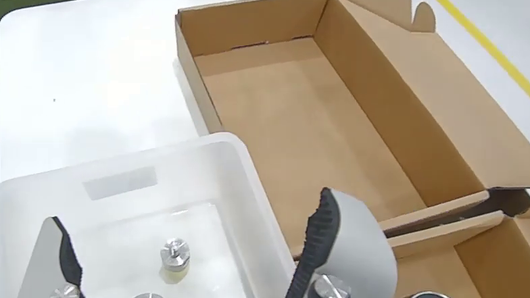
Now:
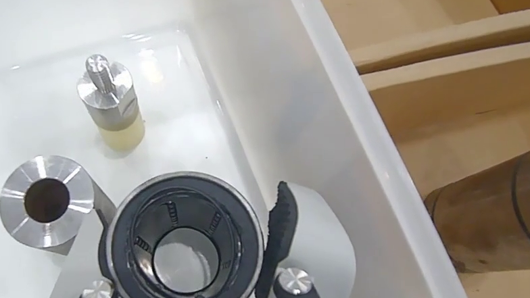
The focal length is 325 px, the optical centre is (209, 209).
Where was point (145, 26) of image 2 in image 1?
[191, 201]
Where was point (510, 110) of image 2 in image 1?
[420, 256]
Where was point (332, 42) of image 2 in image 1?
[288, 260]
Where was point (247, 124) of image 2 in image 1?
[251, 267]
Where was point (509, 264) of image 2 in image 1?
out of view
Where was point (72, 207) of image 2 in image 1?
out of view
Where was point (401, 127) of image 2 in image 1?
hidden
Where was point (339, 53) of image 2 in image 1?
[291, 266]
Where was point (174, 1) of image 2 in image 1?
[210, 190]
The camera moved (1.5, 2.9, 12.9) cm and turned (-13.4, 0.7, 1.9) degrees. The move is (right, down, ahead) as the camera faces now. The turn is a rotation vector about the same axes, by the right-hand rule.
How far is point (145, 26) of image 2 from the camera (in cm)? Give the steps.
Match in image 1: (191, 201)
Lens distortion: small
Corrected for the turn = (191, 201) rotated by (13.4, -0.7, -1.9) degrees = (185, 124)
Disparity in y = 124 - 26 = 98 px
Pixels from centre = 124 - 209 = -85 px
Depth = (focal length * move down - pixels from centre * move ahead) / disparity = (325 * 2.9 - (-85) * 12.9) / 98 = (942.5 - (-1096.5)) / 98 = 2039 / 98 = 20.8 cm
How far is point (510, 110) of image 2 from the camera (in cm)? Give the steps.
Match in image 1: (420, 256)
Lens distortion: too large to triangulate
Depth ≈ 20.0 cm
